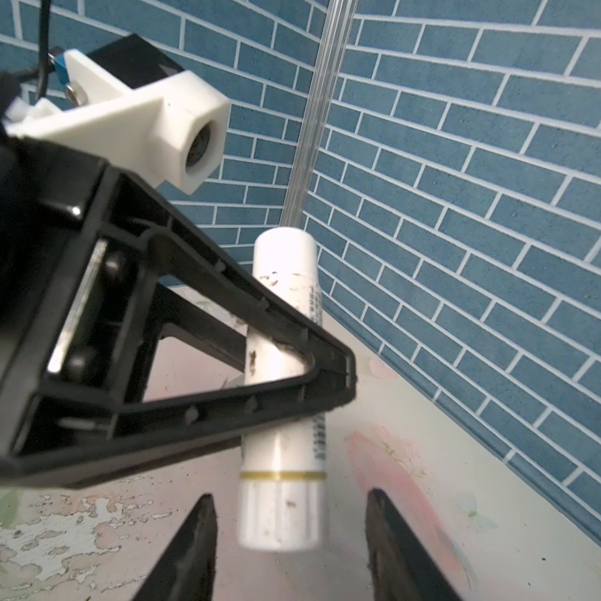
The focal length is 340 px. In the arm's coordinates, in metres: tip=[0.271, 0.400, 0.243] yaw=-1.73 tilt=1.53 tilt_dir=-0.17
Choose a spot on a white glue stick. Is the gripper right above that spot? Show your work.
White glue stick: at (283, 512)
Going straight down, the gripper lands at: (283, 509)
Error right in the picture: about -0.003 m
Error up in the picture: about -0.008 m
Picture right, in the arm's axes = (cos(yaw), sin(yaw)) = (cos(-1.73), sin(-1.73)) = (-0.159, -0.987)
Picture up, in the arm's axes = (-sin(yaw), cos(yaw)) = (0.987, -0.159)
Move = error right * picture right + error up * picture up = -0.003 * (-0.159, -0.987) + (-0.008) * (0.987, -0.159) = (-0.007, 0.004) m
Target = tip + move = (0.271, 0.400) + (-0.007, 0.004) = (0.264, 0.404) m
Length of the move = sqrt((-0.007)^2 + 0.004^2) = 0.008 m
Lined up (within 0.02 m)? 0.008 < 0.02, so yes
